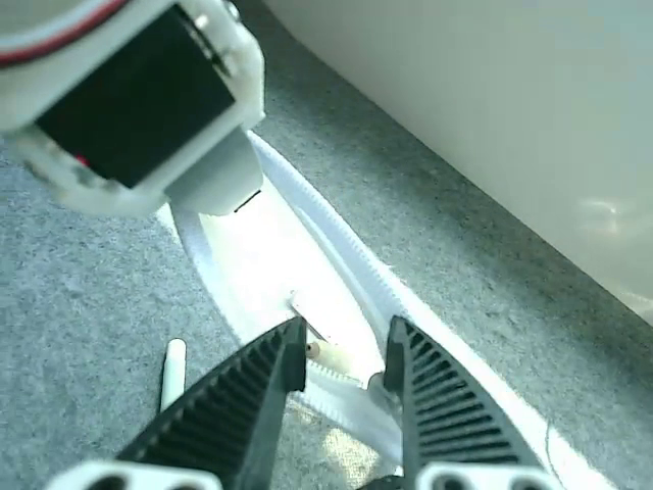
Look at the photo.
Q: Relative to the camera, is the spot at [4, 366] nearer than the pale wall at [490, 123]? (yes/no)
A: Yes.
Q: depth of the spot at [372, 99]
Use a full sentence.
A: The z-distance from the camera to the spot at [372, 99] is 49.8 cm.
Q: Need depth of the spot at [211, 407] from the camera. Use a full sentence.
A: The camera is separated from the spot at [211, 407] by 9.1 cm.
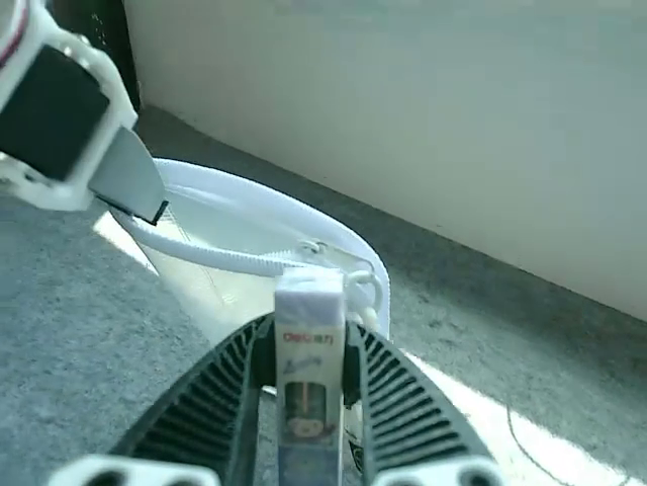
Q: Relative to the camera, is the spot at [486, 170] nearer than the pouch at [253, 233]? (yes/no)
A: No.
Q: depth of the spot at [529, 68]
Use a full sentence.
A: The z-distance from the camera to the spot at [529, 68] is 40.1 cm.
Q: Need depth of the spot at [14, 326] from the camera. Use a full sentence.
A: The camera is separated from the spot at [14, 326] by 37.5 cm.
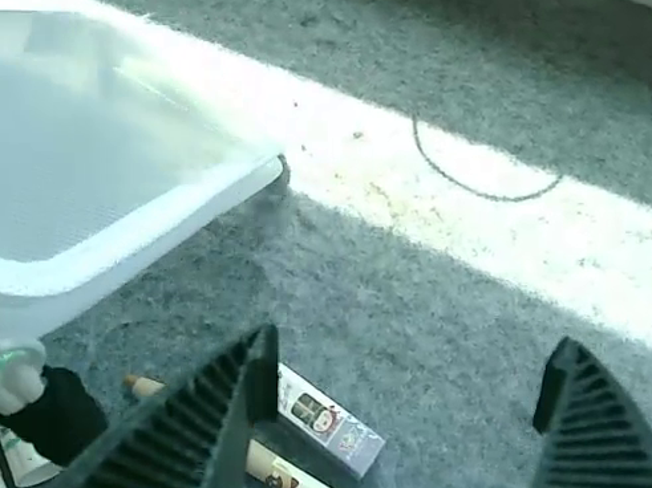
Q: Relative to the camera, is the spot at [384, 45] nearer than the small eraser at [328, 418]? (yes/no)
A: No.
Q: depth of the spot at [190, 1]
Use a full sentence.
A: The z-distance from the camera to the spot at [190, 1] is 35.9 cm.
Q: Need depth of the spot at [276, 455] from the camera. Use a full sentence.
A: The camera is separated from the spot at [276, 455] by 22.7 cm.
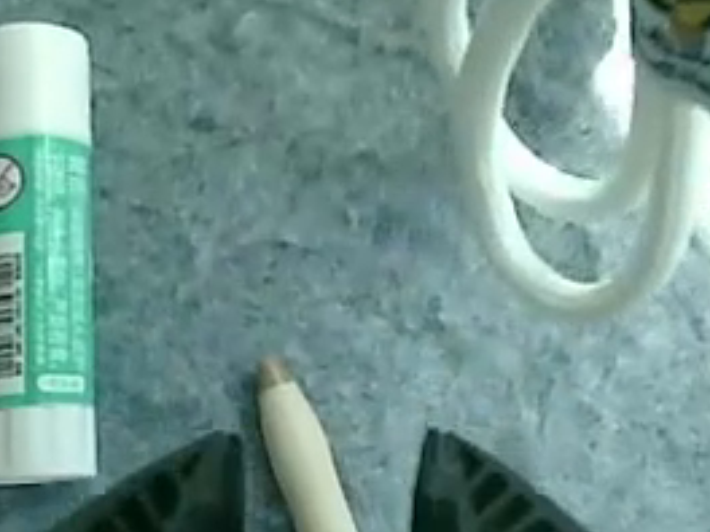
Q: Relative to the camera, is the spot at [595, 73] nearer than the glue stick at [36, 251]? (yes/no)
A: No.
Q: depth of the spot at [168, 194]
Use a full sentence.
A: The z-distance from the camera to the spot at [168, 194] is 22.8 cm.
Q: Need depth of the spot at [6, 299] from the camera. Use a full sentence.
A: The camera is separated from the spot at [6, 299] by 20.2 cm.
